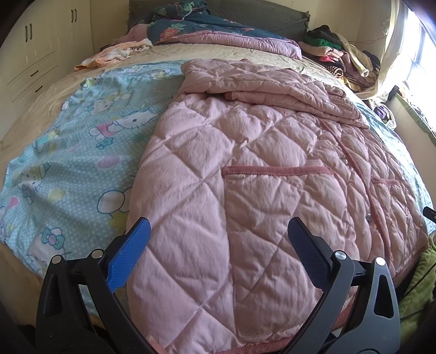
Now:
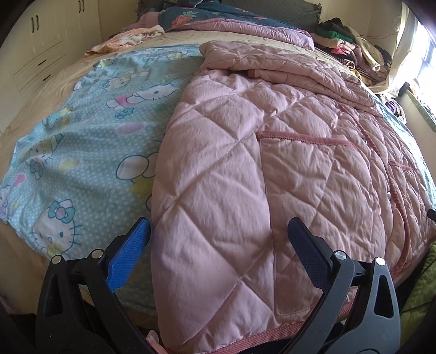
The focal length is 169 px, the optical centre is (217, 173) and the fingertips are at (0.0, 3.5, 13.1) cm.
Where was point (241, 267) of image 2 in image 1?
[200, 298]
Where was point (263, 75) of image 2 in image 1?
[241, 97]
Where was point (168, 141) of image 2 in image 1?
[138, 180]
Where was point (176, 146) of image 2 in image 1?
[144, 186]
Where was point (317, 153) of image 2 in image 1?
[284, 188]
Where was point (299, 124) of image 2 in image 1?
[269, 154]
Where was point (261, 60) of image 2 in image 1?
[238, 82]
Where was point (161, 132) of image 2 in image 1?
[136, 166]
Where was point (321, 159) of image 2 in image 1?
[287, 193]
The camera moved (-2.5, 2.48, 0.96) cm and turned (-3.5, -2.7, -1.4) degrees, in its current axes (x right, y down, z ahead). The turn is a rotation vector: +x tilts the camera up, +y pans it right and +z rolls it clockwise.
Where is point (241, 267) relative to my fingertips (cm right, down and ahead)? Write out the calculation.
Match in image 1: (200, 298)
Lens distortion: too large to triangulate
Estimated depth ≈ 9.3 cm
Right of the camera ≈ 1.5 cm
Down from the camera ≈ 5.9 cm
From the fingertips = (right, down, depth) - fingertips = (1.5, 5.9, 9.3) - (0.0, 3.5, 13.1) = (1.5, 2.4, -3.8) cm
If I closed now, would that point be between the fingertips? maybe
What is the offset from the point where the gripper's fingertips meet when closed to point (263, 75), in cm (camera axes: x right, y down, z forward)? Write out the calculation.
Match in image 1: (241, 97)
Lens distortion: too large to triangulate
Estimated depth ≈ 25.8 cm
Right of the camera ≈ 8.3 cm
Down from the camera ≈ -17.8 cm
From the fingertips = (right, down, depth) - fingertips = (8.3, -17.8, 25.8) - (0.0, 3.5, 13.1) = (8.3, -21.3, 12.7) cm
If I closed now, would that point be between the fingertips? no
